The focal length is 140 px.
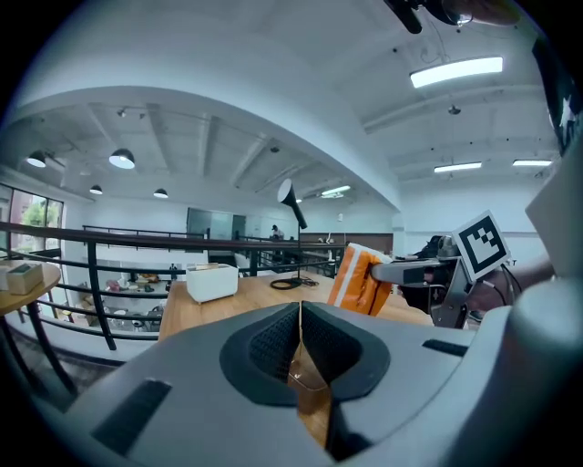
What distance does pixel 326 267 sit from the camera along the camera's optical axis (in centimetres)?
205.3

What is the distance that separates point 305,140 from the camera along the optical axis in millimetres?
1365

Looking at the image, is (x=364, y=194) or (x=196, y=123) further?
(x=364, y=194)

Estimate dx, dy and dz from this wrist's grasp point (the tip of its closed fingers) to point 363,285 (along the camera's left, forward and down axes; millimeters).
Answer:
(-98, 85, 26)

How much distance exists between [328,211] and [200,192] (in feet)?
17.27

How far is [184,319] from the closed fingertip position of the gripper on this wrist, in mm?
489

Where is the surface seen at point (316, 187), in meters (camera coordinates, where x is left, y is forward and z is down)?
(-0.796, 5.078, -1.777)

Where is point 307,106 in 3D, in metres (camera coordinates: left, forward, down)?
(-0.155, 1.433, -1.682)

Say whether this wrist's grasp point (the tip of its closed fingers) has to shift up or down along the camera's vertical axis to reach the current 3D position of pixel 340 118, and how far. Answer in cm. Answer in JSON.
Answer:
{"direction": "up", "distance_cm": 201.4}

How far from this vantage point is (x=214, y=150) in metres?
3.52

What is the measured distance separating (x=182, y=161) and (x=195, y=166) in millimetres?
495

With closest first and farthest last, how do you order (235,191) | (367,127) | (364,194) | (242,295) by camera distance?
1. (242,295)
2. (367,127)
3. (364,194)
4. (235,191)

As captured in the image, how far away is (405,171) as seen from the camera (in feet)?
10.91

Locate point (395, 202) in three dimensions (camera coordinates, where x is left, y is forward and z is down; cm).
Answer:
(-285.7, 340.2, -91.8)

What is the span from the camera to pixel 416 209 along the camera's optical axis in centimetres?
358.0

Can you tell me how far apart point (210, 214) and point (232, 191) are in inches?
52.17

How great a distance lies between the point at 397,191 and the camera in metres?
3.63

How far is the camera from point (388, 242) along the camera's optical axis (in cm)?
428.2

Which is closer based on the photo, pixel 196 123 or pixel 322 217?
pixel 196 123

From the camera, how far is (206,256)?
4.28m

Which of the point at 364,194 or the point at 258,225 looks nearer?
the point at 364,194

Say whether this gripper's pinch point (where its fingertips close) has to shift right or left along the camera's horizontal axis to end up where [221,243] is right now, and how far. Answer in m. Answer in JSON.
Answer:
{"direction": "left", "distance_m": 0.527}

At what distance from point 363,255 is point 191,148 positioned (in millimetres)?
5112

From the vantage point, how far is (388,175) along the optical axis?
3.13 metres

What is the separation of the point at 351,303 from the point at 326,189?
5204 mm

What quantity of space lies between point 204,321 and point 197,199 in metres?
5.82

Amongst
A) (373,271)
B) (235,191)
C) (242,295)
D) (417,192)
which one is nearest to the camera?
(373,271)
